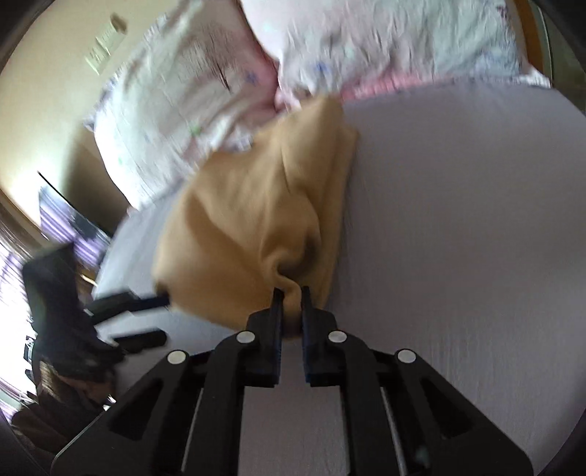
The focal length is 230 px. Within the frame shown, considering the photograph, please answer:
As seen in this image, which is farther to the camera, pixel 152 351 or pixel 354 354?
pixel 152 351

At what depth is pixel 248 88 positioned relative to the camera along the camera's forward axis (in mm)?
297

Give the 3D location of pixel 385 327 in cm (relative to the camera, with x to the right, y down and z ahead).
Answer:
(5.5, 5.2, 12.0)

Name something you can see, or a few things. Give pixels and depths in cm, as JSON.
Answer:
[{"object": "tan cloth", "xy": [256, 219], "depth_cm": 17.0}]

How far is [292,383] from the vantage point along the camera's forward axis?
0.411 ft

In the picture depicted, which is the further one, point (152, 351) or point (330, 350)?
point (152, 351)

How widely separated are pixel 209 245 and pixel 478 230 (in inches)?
8.15

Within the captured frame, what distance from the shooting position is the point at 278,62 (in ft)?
0.896

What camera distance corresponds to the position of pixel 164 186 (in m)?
0.430

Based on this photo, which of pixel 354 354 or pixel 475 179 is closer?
pixel 354 354

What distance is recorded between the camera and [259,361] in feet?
0.242

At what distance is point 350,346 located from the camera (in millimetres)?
75

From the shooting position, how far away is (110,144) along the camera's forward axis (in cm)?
36.3

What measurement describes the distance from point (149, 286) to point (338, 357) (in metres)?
0.302

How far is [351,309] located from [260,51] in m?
0.387

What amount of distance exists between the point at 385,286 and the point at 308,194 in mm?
82

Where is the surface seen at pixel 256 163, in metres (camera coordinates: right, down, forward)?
(-0.038, -0.080, 0.223)

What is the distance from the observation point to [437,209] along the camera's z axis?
14.0 centimetres
